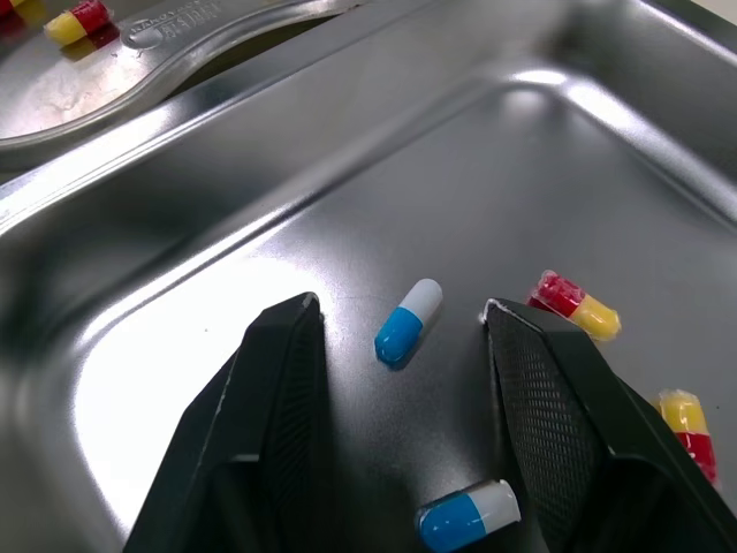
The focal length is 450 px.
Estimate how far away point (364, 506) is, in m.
0.09
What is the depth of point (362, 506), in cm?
8.9
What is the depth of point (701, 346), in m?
0.10
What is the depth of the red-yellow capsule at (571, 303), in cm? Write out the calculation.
Actual size ≈ 2.0 cm
Edge pixels: (536, 285), (619, 330)
Size in pixels = sqrt((619 - 536)^2 + (330 - 285)^2) = 94 px
Distance = focal length * actual size / size in pixels = 450 * 2.0 / 94 = 9.6 cm
